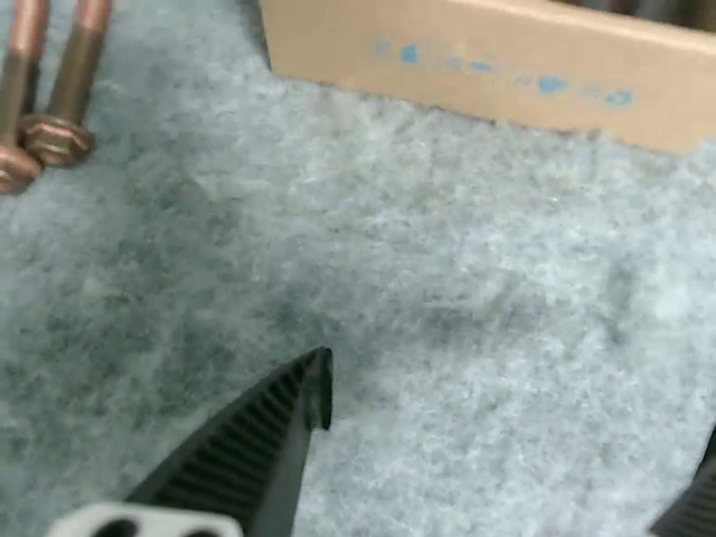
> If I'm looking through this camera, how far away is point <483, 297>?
approximately 16.5 centimeters
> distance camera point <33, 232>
approximately 15.8 centimeters
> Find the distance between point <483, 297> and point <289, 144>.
approximately 8.3 centimeters
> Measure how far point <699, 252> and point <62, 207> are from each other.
approximately 21.4 centimeters
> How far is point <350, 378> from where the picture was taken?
approximately 15.6 centimeters
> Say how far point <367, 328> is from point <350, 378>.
approximately 1.6 centimeters
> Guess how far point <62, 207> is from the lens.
approximately 16.1 centimeters
